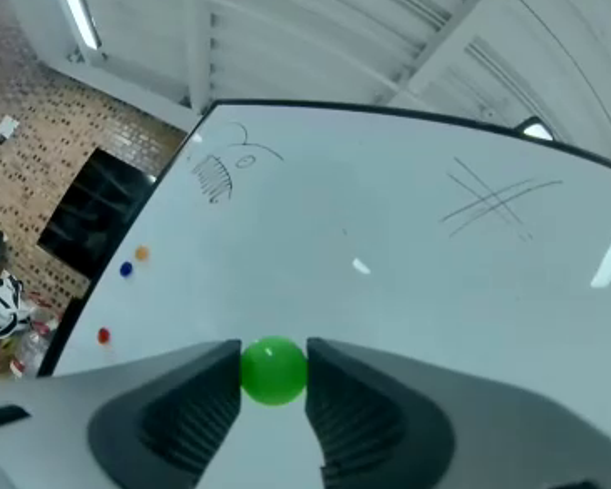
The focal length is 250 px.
Camera distance of the small green magnet at (272, 374)? Answer: 0.109 m
Tell me the distance from the camera to the point at (369, 42). Answer: 1.212 m
Work out how far the point at (209, 247) is from the camera's viewpoint. Answer: 0.386 m
I want to know how far the point at (70, 100) is from the point at (209, 247). Answer: 2.949 m
